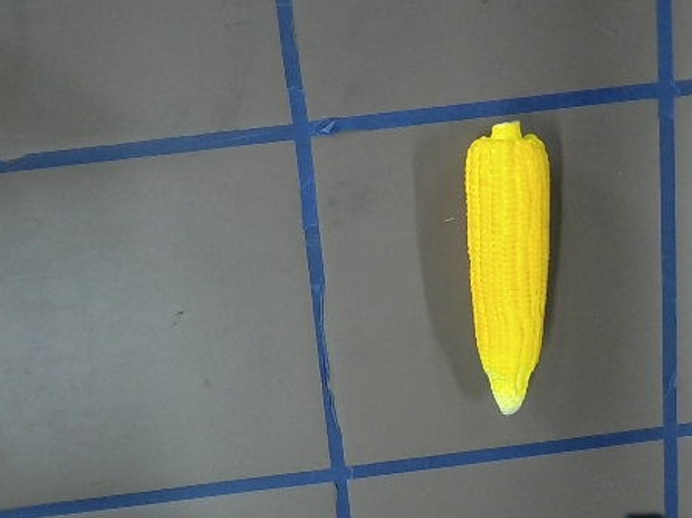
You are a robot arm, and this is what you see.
Query: How far away from the viewer does the corn sit? No need to be exact.
Result: 0.42 m
Query: What's the end-to-end length of the corn? No need to be exact.
Result: 0.19 m
Query: Set the gripper width for the corn: how wide is it? No need to be exact.
Result: 0.05 m
